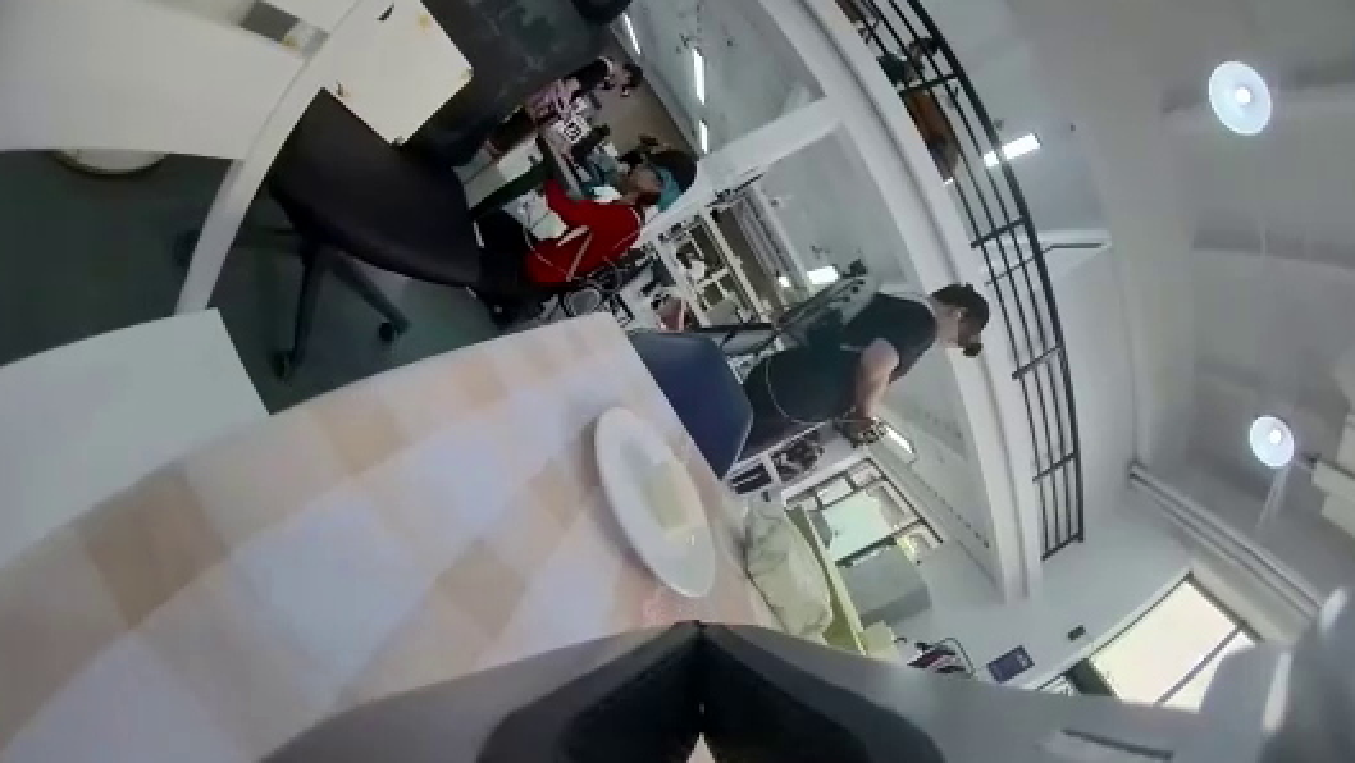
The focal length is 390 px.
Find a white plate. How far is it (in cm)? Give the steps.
Pixel: (631, 446)
Edge pixels: (609, 410), (702, 595)
Apparent span = √((702 - 609)² + (595 - 410)²) = 207 px
Physical span ≈ 14.6 cm
Depth = focal length × physical span / apparent span = 390 × 14.6 / 207 = 27.5 cm
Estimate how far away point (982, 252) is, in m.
2.57
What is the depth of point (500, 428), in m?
0.16
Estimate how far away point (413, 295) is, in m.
1.05
